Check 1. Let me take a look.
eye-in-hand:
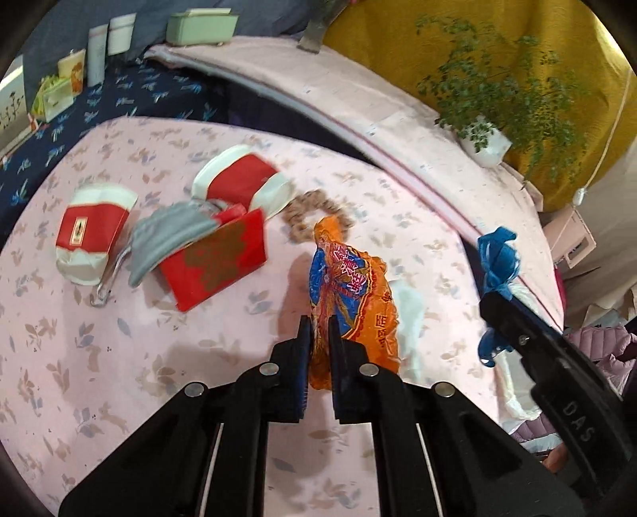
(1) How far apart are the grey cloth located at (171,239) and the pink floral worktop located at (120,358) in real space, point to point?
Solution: ~0.109 metres.
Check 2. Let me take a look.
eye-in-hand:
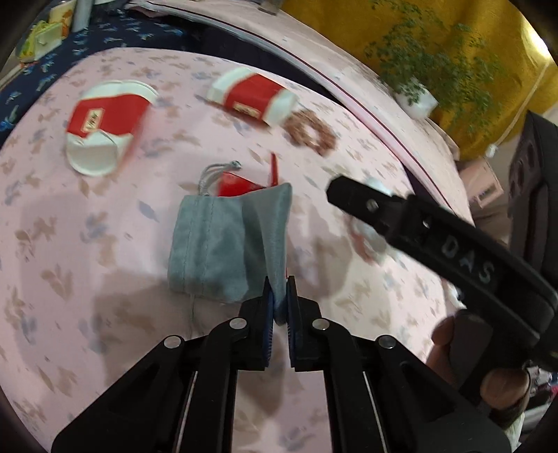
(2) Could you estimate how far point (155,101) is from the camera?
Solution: ~0.177 metres.
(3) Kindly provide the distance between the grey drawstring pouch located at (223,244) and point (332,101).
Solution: ~0.376 metres.
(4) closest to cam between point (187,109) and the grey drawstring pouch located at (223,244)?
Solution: The grey drawstring pouch located at (223,244).
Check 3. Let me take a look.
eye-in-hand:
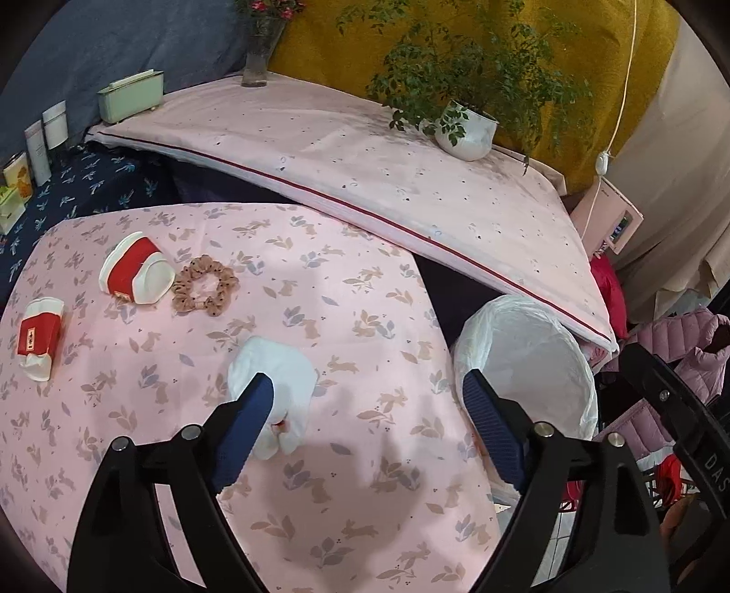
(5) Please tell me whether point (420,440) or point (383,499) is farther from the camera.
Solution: Point (420,440).
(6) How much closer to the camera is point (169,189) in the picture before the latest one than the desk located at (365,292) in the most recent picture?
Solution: 0.173 metres.
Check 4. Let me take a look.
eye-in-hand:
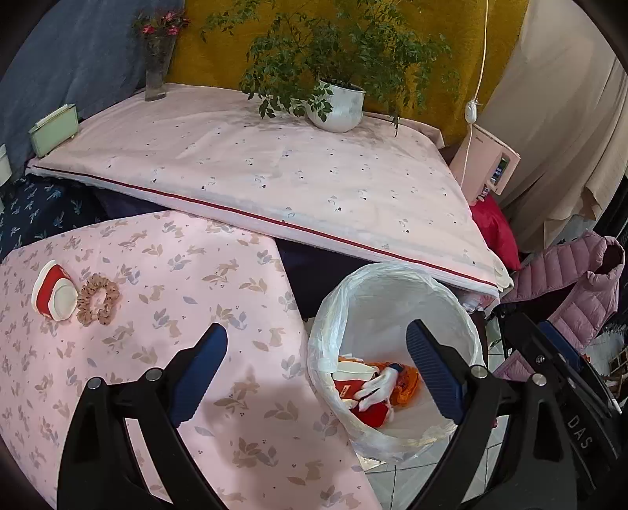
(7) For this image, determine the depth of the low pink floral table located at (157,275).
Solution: ~0.270 metres.
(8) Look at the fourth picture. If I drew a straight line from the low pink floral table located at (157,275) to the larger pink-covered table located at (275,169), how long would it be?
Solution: ~0.272 metres.
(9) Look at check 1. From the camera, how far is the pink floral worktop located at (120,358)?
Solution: ~0.130 metres.
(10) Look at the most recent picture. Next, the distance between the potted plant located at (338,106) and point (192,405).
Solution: ~0.647 metres.
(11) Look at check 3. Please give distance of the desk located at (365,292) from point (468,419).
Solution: ~0.180 metres.
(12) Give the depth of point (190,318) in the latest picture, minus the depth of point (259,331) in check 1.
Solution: 0.061 metres.
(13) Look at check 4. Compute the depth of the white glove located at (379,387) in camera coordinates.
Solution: ~0.341 metres.
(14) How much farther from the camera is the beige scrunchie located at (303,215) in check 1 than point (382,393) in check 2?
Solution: 0.208 metres.
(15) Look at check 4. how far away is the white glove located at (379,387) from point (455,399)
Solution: ~0.332 metres.
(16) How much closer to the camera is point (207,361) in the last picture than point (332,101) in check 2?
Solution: 0.277 metres.
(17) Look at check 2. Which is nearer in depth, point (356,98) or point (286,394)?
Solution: Point (286,394).
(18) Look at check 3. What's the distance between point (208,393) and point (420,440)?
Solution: ~0.195 metres.
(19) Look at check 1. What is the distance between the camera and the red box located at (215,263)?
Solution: ~0.171 metres.
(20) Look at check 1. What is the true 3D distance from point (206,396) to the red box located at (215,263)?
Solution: ~0.122 metres.
